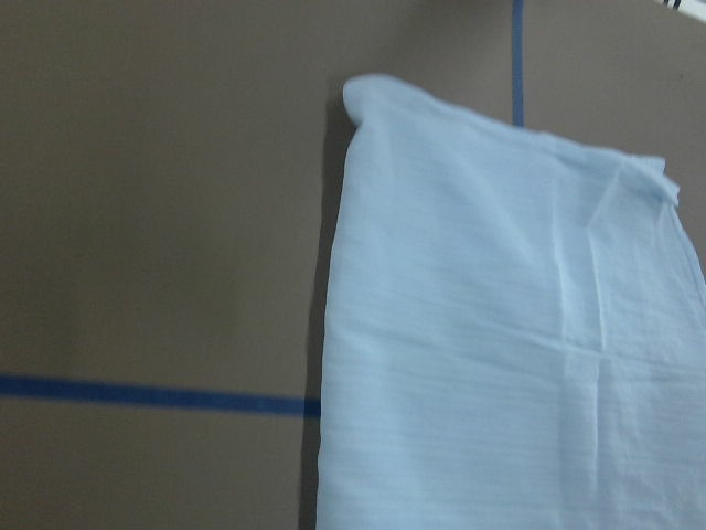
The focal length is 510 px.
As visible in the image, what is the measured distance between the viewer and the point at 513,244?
0.36 m

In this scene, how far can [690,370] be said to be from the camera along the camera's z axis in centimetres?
38.1

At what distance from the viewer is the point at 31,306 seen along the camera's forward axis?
24.5 cm

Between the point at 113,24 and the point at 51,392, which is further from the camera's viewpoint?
the point at 113,24

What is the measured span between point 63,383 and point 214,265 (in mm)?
91

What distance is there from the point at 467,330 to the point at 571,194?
15.1 cm

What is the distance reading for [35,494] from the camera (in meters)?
0.22

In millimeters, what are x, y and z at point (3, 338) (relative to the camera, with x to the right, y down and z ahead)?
(-162, 33, 237)

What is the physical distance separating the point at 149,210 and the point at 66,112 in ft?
0.23

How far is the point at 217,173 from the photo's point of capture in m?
0.30

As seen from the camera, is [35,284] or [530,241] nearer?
[35,284]

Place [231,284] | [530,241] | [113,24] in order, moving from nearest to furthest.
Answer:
[231,284] < [113,24] < [530,241]

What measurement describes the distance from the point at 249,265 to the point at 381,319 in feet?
0.27

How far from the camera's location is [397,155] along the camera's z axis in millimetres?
346

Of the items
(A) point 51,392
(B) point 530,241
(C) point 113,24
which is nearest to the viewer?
(A) point 51,392

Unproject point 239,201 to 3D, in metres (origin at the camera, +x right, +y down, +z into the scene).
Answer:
(-0.066, -0.038, 0.297)

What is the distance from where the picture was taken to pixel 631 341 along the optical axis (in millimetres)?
369

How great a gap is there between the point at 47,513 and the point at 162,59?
0.815 ft

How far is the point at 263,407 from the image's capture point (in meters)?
0.27

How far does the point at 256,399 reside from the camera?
26.7 centimetres

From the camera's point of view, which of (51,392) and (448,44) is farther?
(448,44)

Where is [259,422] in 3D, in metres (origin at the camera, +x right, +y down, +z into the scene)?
(-0.048, 0.079, 0.264)

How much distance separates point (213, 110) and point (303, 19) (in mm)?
102
